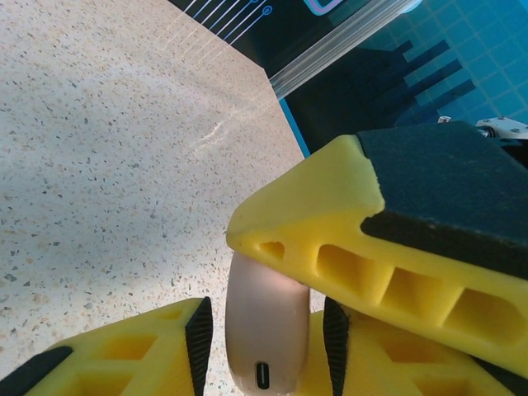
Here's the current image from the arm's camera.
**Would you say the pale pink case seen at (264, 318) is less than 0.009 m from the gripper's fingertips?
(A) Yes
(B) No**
B

